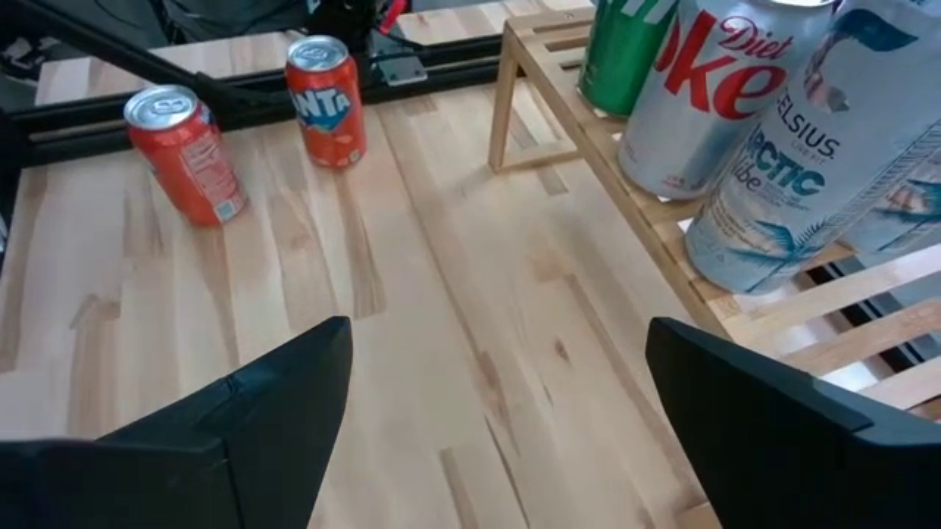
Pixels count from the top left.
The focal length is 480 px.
Query: When the wrist drifts left in the image from above the orange can seen at 321,75, is it going toward or away from the silver cola can seen at 737,44?
Options: toward | away from
Result: away from
Query: From the camera's view, can you rule out the silver cola can seen at 737,44 being to the left of the orange can seen at 321,75?
Options: no | yes
Result: yes
